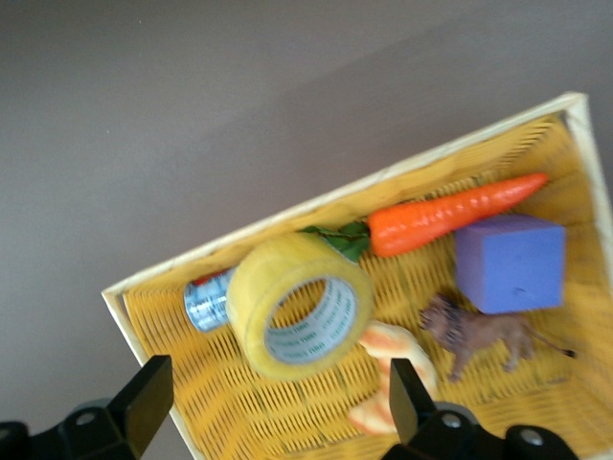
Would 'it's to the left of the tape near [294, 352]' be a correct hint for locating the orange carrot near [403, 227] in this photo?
no

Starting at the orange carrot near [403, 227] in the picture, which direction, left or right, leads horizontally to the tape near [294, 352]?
left

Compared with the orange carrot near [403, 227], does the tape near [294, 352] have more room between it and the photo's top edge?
yes

